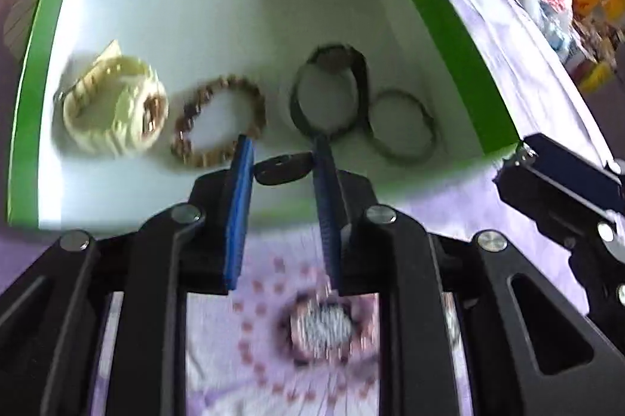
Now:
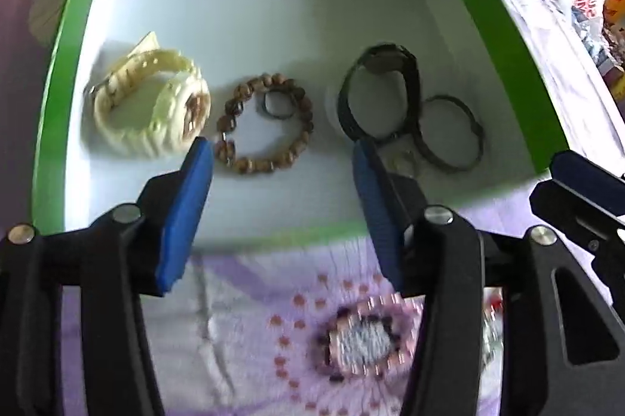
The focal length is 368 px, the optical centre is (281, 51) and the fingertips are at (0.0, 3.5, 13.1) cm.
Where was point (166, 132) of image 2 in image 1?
[126, 131]
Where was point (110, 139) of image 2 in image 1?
[79, 140]
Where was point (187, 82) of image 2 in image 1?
[144, 84]
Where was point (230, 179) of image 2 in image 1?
[185, 174]
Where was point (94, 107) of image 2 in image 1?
[63, 112]
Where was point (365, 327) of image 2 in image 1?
[324, 312]
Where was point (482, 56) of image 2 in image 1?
[432, 51]
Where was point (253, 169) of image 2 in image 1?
[207, 165]
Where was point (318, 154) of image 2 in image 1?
[272, 148]
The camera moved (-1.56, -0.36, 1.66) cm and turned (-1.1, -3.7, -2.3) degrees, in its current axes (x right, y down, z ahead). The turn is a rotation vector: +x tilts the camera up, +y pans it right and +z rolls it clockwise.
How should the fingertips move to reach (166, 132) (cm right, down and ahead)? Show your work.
In image 1: (126, 131)
Lens distortion: too large to triangulate
Estimated depth: about 16.8 cm
Right of the camera: about -5.5 cm
Down from the camera: about 3.9 cm
From the fingertips = (right, down, depth) - fingertips = (-5.5, 3.9, 16.8) - (0.0, 3.5, 13.1) = (-5.5, 0.4, 3.7) cm
Between the fingers? no
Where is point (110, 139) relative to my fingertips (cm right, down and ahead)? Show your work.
In image 1: (79, 140)
Lens distortion: too large to triangulate
Estimated depth: about 17.0 cm
Right of the camera: about -8.7 cm
Down from the camera: about 4.5 cm
From the fingertips = (right, down, depth) - fingertips = (-8.7, 4.5, 17.0) - (0.0, 3.5, 13.1) = (-8.7, 1.0, 3.9) cm
Between the fingers? no
